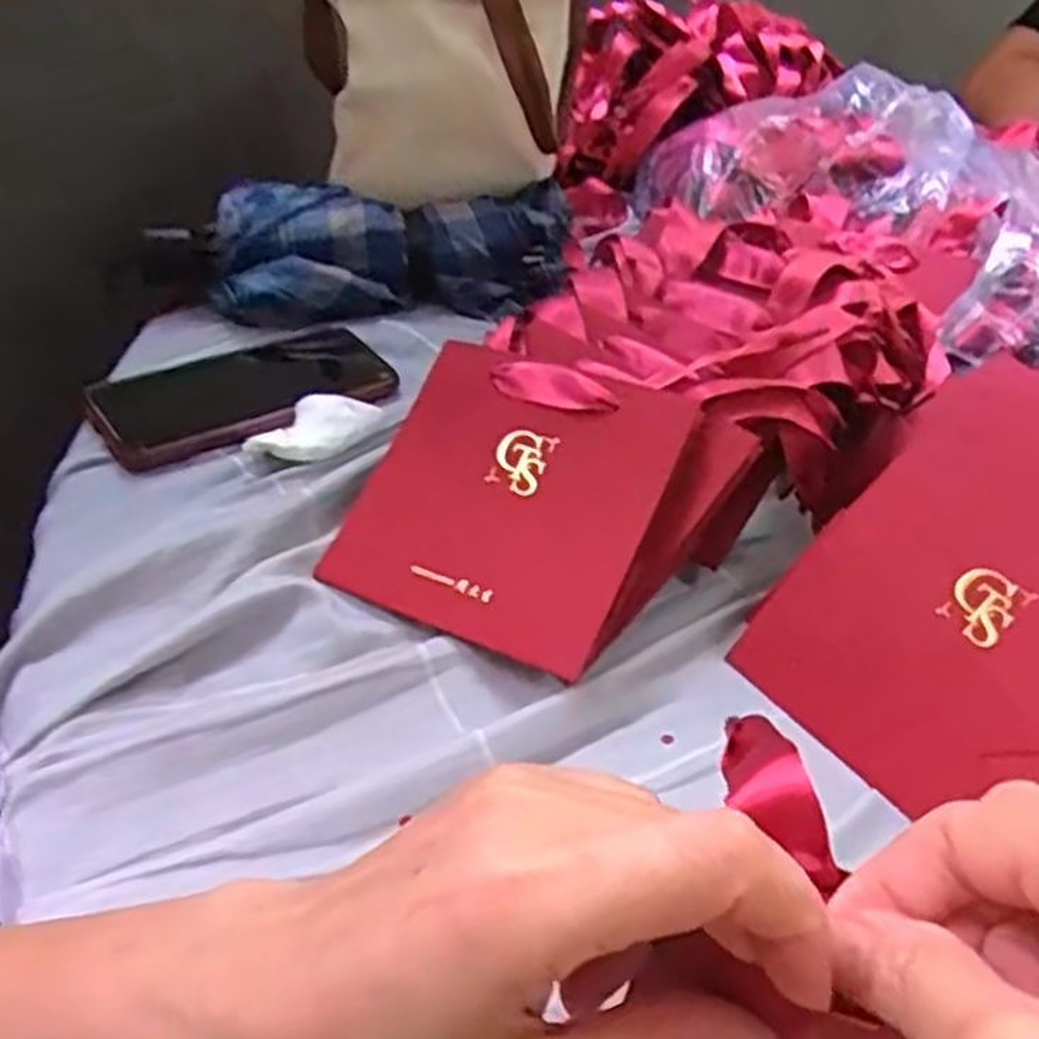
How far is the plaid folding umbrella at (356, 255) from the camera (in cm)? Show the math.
Edges: (151, 255), (564, 252)
Actual size ≈ 27.0 cm
Size in pixels = sqrt((564 - 151)^2 + (255 - 252)^2) = 413 px
Focal length ≈ 960 px
Depth = focal length * actual size / size in pixels = 960 * 27.0 / 413 = 62.8 cm
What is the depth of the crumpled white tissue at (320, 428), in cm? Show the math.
Edges: (241, 449), (382, 410)
Actual size ≈ 7.8 cm
Size in pixels = sqrt((382 - 241)^2 + (449 - 410)^2) = 146 px
Depth = focal length * actual size / size in pixels = 960 * 7.8 / 146 = 51.3 cm
